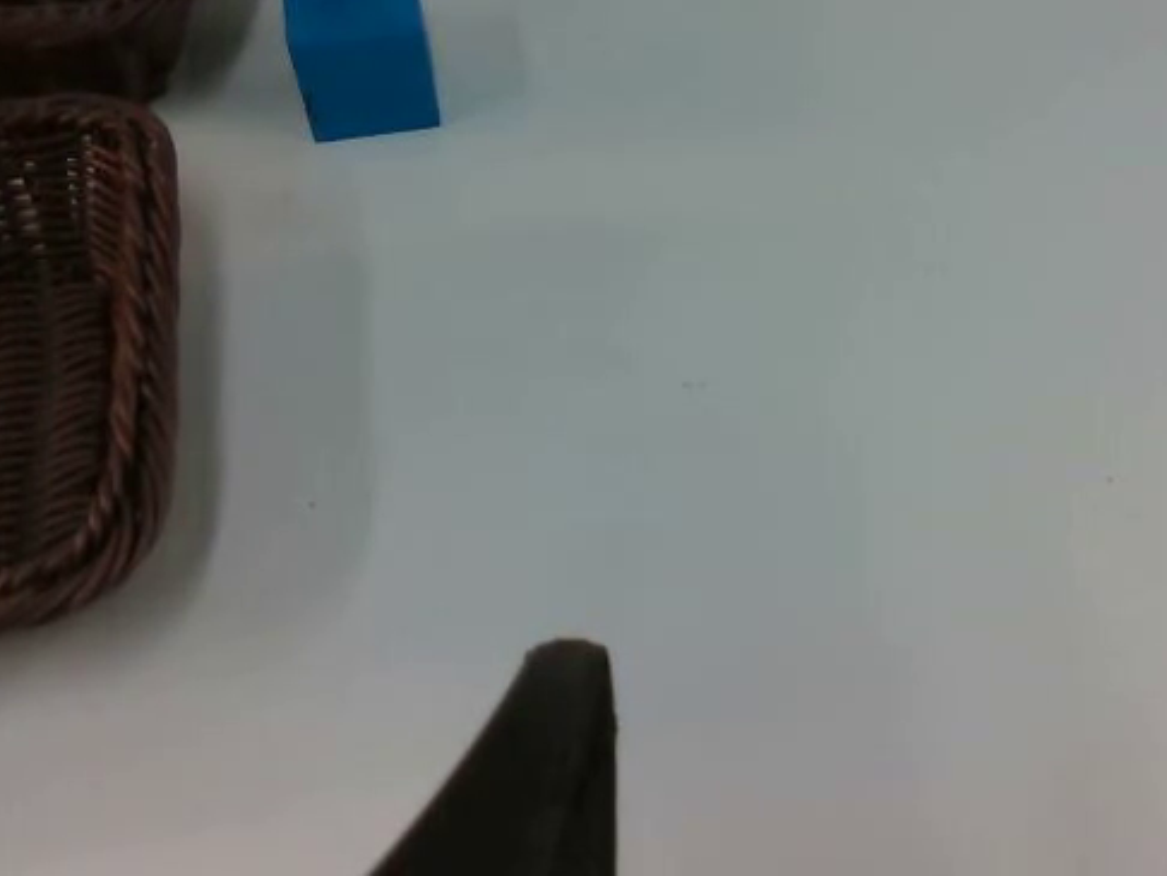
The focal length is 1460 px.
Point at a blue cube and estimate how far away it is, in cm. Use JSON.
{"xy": [363, 44], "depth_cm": 53.0}
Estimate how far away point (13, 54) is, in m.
0.520
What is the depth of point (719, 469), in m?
0.463
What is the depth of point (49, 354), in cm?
48.0
